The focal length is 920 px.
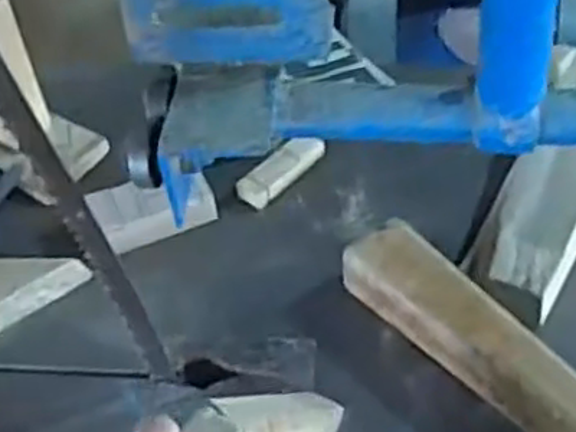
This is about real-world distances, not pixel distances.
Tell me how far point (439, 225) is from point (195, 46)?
0.297 m

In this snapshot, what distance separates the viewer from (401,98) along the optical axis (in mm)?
420

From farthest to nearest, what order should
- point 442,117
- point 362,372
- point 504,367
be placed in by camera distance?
point 362,372, point 504,367, point 442,117

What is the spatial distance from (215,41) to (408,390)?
26.9cm

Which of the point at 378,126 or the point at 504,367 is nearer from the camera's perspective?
the point at 378,126

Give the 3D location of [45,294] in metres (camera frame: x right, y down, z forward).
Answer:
(-0.172, 0.056, 0.652)

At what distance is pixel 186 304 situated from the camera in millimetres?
652

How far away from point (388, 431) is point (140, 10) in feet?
0.984

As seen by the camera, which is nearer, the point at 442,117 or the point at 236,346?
the point at 442,117

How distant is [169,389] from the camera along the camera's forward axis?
1.970 feet

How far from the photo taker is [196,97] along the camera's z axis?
42.5 centimetres

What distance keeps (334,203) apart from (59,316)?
0.218 m

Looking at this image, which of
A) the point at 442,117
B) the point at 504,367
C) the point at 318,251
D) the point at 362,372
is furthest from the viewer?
the point at 318,251

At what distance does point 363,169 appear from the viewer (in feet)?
2.364

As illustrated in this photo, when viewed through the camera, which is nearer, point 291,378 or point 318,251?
point 291,378

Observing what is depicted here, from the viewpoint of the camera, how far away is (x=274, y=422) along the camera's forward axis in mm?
423

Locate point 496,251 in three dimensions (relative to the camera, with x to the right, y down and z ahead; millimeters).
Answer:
(138, 23, 609)

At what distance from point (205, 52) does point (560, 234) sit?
0.296m

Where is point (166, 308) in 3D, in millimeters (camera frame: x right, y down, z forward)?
(-86, 65, 651)

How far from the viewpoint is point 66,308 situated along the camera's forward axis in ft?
2.129

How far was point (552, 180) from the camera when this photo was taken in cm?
64.1

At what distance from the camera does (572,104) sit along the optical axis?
1.339 feet

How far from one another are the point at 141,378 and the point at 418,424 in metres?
0.182
